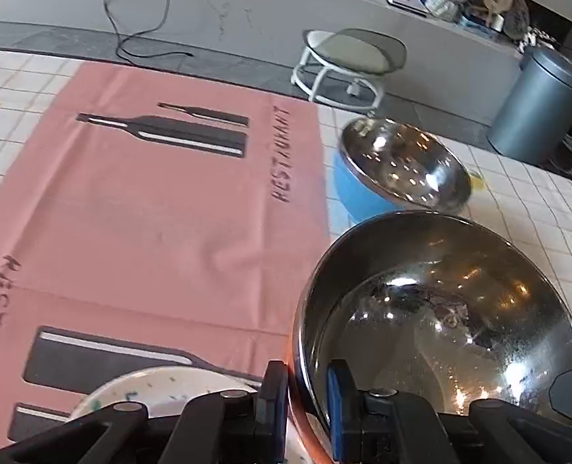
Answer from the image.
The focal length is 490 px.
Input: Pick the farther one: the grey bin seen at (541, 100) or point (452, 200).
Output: grey bin seen at (541, 100)
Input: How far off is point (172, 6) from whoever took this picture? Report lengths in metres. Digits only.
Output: 1.405
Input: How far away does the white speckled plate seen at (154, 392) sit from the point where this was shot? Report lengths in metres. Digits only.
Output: 0.263
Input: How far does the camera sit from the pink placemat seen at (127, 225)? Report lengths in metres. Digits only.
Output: 0.372
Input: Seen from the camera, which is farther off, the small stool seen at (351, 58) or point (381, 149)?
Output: small stool seen at (351, 58)
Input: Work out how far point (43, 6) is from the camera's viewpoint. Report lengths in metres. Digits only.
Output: 1.364
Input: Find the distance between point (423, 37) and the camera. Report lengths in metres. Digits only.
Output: 1.469
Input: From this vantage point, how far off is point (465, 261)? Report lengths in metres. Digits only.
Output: 0.210
